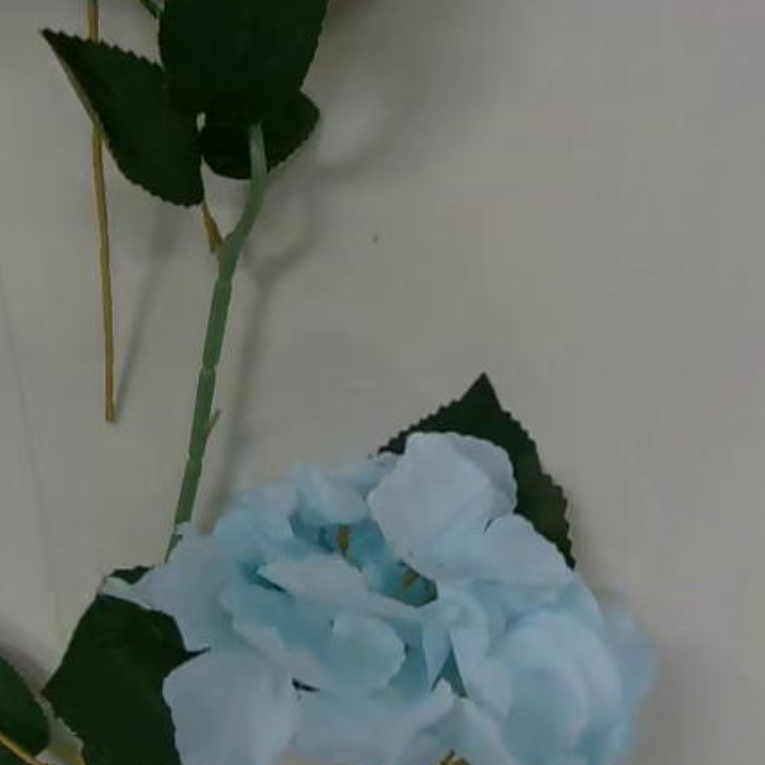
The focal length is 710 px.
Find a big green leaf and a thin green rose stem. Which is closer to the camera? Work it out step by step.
Big green leaf: at (134, 109), depth: about 18.6 cm
Thin green rose stem: at (204, 419), depth: about 24.4 cm
Comparison: 18.6 < 24.4
Closer to the camera: big green leaf
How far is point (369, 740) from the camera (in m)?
0.162
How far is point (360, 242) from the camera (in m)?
0.223
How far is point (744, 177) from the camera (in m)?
0.187
